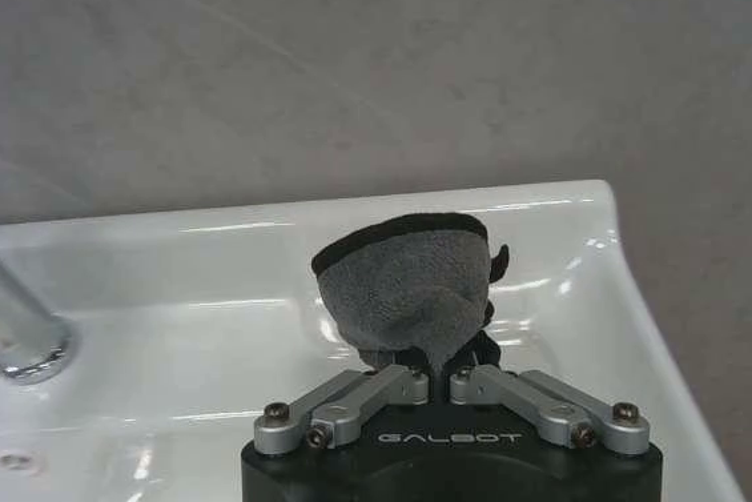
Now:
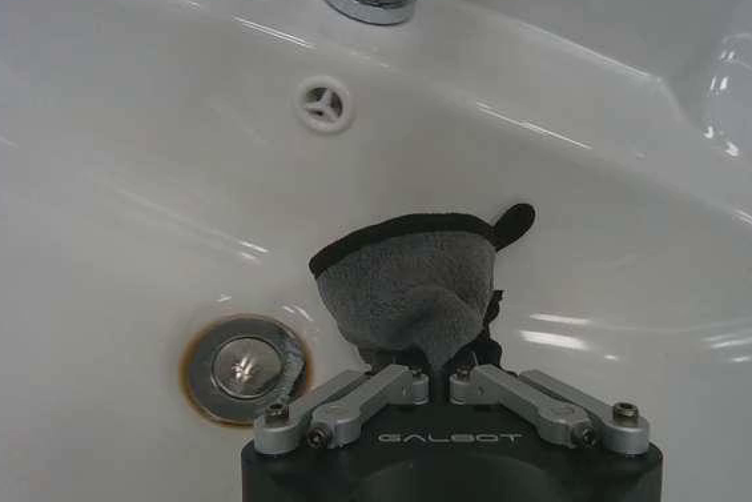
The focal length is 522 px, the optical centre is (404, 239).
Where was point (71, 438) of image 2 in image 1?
out of view
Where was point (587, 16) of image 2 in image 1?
[202, 293]
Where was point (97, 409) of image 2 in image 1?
out of view
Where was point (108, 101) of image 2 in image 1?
out of view
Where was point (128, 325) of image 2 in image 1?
out of view
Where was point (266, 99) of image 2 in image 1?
out of view
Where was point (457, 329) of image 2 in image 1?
moved
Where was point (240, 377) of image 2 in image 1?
out of view
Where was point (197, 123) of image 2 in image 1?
out of view
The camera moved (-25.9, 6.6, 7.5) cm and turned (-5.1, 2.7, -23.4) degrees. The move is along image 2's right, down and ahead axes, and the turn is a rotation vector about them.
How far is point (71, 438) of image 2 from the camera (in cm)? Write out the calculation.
In image 1: out of view, so can't triangulate
Depth ≈ 22.1 cm
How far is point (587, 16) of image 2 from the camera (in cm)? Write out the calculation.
In image 1: (202, 293)
Lens distortion: small
Corrected for the turn = (202, 293) rotated by (5.1, -2.7, 23.4) degrees = (178, 157)
Parallax in x = 178 − 587 = -409 px
Pixels from centre = 178 − 404 = -226 px
Depth = (focal length × move right − pixels from centre × move ahead) / parallax = (522 × (-25.9) − (-226) × 7.5) / (-409) = (-13519.8 − (-1695)) / (-409) = -11824.8 / (-409) = 28.9 cm
